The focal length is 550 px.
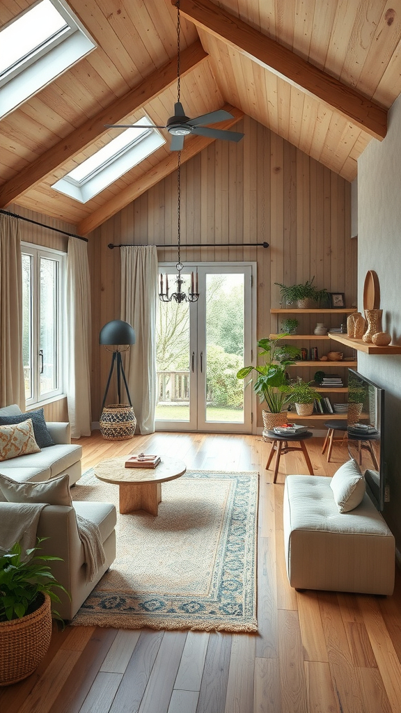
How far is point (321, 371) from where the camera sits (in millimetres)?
7148

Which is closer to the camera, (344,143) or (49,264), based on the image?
(344,143)

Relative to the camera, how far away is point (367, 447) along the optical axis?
12.0 ft

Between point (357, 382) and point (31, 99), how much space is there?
3.46m

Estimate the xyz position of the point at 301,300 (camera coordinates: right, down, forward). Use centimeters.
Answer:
(129, -71, 700)

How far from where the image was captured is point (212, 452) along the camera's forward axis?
6.44 m

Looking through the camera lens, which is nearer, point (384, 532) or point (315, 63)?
point (384, 532)

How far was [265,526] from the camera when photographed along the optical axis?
4.16 meters

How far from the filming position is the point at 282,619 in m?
2.87

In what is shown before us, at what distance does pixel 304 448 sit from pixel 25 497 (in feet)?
9.87

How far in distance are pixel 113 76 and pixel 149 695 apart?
4.72m

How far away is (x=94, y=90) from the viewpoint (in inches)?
193

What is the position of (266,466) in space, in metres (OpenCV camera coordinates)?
(0.67, 1.11, 5.57)

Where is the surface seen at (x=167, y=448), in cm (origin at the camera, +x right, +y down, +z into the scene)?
(-40, 111, 668)

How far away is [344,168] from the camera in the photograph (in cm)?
647

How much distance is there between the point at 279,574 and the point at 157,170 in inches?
211

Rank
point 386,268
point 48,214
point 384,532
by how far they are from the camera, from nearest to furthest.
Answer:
point 384,532 < point 386,268 < point 48,214

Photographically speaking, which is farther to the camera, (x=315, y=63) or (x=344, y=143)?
(x=344, y=143)

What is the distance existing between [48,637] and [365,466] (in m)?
2.29

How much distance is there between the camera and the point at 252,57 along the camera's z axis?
167 inches

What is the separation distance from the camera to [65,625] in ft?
9.18

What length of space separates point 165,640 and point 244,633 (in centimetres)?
39

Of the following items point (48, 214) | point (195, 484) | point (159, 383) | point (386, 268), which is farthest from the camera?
point (159, 383)
